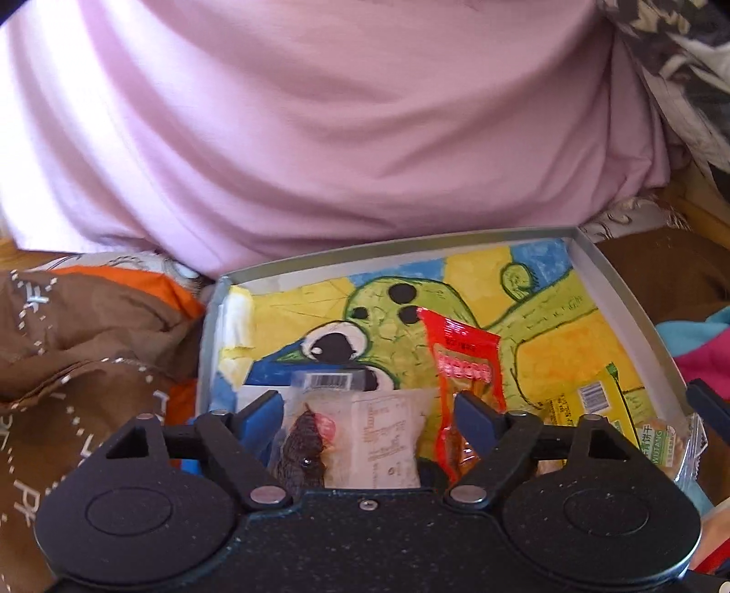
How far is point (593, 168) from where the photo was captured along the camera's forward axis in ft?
1.04

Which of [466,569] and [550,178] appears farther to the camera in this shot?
[550,178]

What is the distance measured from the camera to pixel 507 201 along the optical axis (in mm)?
316

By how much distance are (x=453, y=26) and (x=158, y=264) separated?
36.5cm

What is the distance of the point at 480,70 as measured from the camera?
0.837 feet

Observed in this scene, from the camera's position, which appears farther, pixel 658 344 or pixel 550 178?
pixel 550 178

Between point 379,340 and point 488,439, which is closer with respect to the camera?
point 488,439

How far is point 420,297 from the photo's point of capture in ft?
0.94

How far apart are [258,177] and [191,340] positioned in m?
0.15

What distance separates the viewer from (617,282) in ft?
0.81

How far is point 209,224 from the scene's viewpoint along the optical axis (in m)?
0.29

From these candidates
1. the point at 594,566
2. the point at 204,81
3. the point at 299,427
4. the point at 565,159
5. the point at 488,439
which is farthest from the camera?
the point at 565,159

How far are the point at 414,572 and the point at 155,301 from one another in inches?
10.81

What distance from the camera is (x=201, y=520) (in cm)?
4.9

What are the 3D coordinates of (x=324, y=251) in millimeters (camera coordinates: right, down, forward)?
(-39, -55, 290)

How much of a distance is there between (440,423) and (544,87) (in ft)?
1.16

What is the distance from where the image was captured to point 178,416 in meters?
0.22

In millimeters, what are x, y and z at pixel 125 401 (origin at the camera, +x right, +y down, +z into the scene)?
(-151, 54, 168)

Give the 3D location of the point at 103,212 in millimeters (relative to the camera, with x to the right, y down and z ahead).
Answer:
(-265, -103, 253)

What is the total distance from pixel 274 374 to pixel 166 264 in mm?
149

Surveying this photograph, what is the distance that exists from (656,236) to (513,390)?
0.800ft

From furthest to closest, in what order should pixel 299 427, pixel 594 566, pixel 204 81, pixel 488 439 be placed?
pixel 204 81, pixel 299 427, pixel 488 439, pixel 594 566

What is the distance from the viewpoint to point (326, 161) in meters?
0.28
